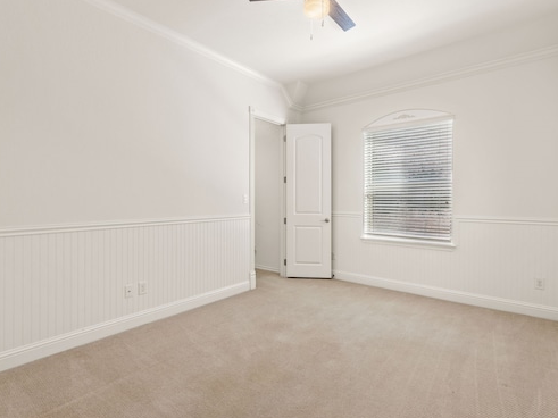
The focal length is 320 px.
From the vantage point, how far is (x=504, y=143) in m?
3.21

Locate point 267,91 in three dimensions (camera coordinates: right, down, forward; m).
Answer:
(-0.15, -1.66, 4.46)

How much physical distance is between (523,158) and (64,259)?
4.30 meters

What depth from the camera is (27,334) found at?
2430 millimetres

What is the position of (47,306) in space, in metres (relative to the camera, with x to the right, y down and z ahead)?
(-1.74, 0.73, 2.52)

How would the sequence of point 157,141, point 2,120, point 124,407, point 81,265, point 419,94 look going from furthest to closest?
point 419,94
point 157,141
point 81,265
point 2,120
point 124,407

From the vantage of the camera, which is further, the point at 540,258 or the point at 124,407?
the point at 540,258

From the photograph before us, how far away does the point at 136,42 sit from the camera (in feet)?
9.88

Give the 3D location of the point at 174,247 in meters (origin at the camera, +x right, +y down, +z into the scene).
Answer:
(-1.07, 0.39, 3.37)

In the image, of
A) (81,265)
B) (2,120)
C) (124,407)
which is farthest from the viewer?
(81,265)

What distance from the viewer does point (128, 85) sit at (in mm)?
2966

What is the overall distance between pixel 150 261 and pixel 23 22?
211 cm

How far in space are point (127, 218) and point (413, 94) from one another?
11.5 ft

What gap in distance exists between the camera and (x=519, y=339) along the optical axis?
8.54 feet

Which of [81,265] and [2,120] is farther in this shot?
[81,265]

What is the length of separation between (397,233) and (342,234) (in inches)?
31.4

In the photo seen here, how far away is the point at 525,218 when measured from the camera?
3092 mm

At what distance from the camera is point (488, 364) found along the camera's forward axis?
7.30ft

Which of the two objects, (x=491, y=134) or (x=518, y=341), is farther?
(x=491, y=134)

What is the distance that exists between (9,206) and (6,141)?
1.48ft

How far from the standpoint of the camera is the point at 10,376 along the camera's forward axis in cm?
225

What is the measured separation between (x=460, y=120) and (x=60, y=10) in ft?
12.9

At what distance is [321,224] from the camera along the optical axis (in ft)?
15.3
